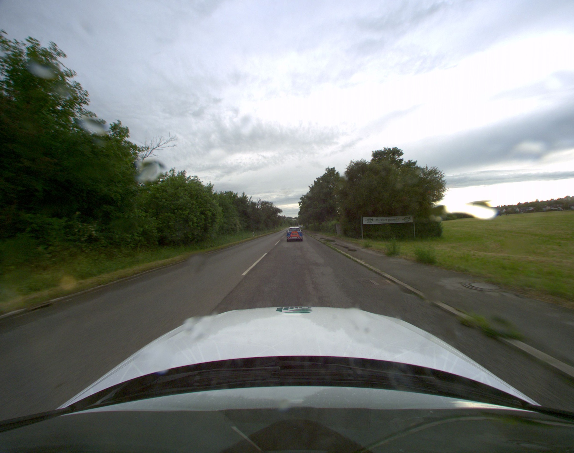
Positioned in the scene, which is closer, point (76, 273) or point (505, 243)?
point (76, 273)

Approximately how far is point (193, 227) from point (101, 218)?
5770mm

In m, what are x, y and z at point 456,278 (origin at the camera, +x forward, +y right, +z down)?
(5.58, 4.31, 1.37)

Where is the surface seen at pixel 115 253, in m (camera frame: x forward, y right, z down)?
(11.21, -9.16, 1.48)

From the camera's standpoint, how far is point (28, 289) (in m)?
6.20

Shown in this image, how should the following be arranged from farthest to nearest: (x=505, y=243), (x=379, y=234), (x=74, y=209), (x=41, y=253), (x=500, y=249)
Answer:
(x=379, y=234)
(x=505, y=243)
(x=500, y=249)
(x=74, y=209)
(x=41, y=253)

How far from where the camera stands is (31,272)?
7.53 meters

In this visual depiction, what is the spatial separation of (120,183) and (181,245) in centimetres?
762

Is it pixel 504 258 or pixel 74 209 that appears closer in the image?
pixel 504 258

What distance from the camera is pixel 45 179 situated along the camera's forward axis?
9.97m

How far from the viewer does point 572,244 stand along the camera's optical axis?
1275 cm

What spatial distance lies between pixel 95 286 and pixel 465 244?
66.8 feet

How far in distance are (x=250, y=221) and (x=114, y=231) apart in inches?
1544

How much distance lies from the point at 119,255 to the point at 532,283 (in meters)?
15.9

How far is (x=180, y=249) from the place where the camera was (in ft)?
61.2

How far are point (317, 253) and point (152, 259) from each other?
9716mm

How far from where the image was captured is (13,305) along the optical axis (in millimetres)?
4959

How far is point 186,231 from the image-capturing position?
1645cm

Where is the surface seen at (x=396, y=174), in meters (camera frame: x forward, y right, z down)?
(20.68, 10.12, -4.82)

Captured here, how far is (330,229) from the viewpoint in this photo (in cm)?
3640

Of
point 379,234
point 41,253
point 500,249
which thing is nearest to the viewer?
point 41,253

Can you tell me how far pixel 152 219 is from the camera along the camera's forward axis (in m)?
14.0
